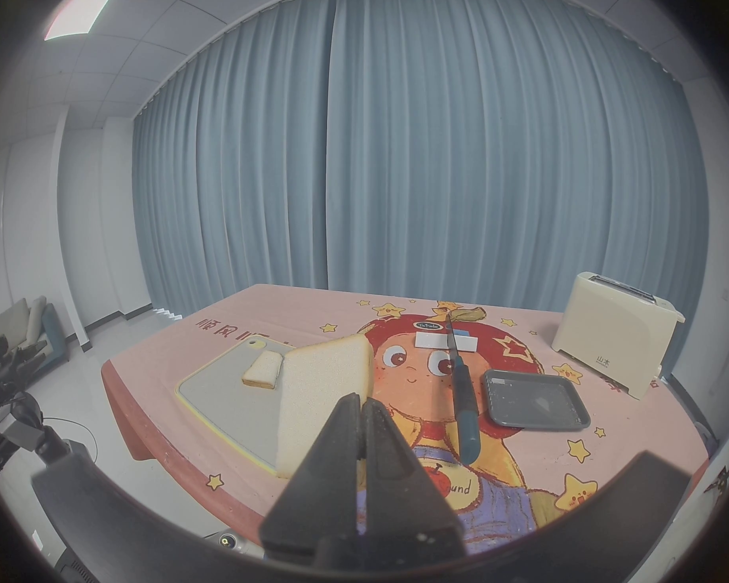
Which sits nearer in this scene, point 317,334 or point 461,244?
point 317,334

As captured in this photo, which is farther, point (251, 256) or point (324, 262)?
point (251, 256)

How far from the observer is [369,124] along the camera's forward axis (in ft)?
2.826

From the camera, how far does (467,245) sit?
95.1 centimetres

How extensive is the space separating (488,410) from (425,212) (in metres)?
0.935

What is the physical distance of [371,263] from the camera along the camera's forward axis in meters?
1.119

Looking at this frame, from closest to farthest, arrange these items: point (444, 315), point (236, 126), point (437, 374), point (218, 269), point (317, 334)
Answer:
point (437, 374) < point (317, 334) < point (444, 315) < point (236, 126) < point (218, 269)

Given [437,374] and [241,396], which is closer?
[241,396]

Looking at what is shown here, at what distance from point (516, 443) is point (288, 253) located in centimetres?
129.6

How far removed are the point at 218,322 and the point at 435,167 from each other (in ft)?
3.519

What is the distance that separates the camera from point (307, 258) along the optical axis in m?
1.198

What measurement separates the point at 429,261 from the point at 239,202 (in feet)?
4.272

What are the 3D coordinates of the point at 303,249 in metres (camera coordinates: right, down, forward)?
(-0.361, -0.252, 1.191)

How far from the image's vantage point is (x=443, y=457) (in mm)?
175

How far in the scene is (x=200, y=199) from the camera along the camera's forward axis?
1.322 m

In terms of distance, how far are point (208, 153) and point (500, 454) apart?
2104 millimetres

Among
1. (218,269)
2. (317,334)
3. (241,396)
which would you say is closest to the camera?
(241,396)

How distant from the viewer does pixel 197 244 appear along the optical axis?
1476 mm

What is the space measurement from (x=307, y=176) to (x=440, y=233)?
0.774 m

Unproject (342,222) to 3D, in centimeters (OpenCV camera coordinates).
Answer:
(-11.7, -37.3, 107.8)

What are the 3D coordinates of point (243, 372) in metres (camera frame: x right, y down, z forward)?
(-0.198, 0.131, 0.293)

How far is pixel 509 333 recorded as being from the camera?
405 millimetres

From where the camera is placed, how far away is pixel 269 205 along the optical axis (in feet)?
3.885
